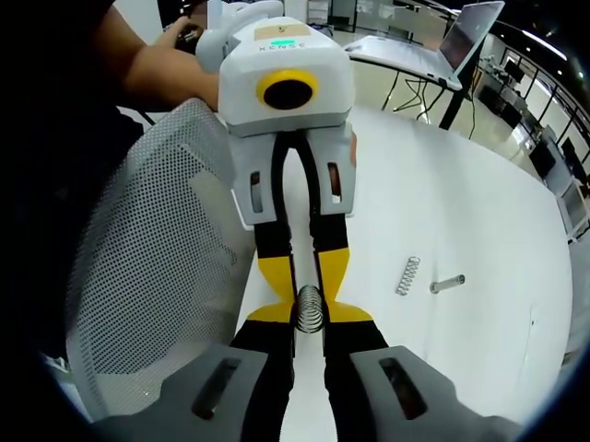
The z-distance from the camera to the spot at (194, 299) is 21.5 cm.
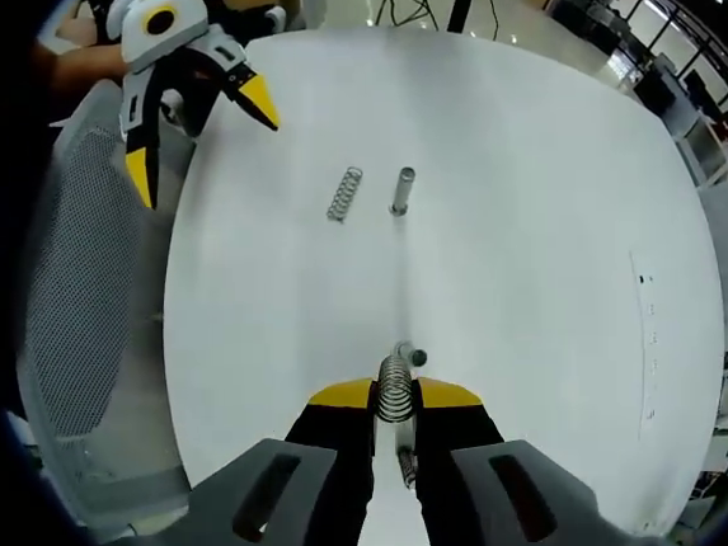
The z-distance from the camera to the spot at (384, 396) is 10.9 cm.
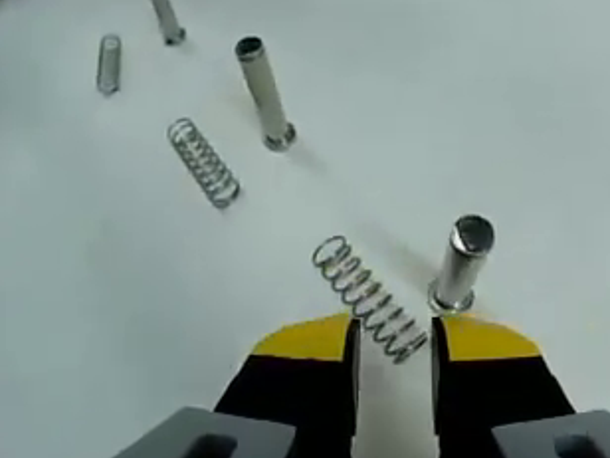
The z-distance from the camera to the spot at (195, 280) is 17.2 cm.
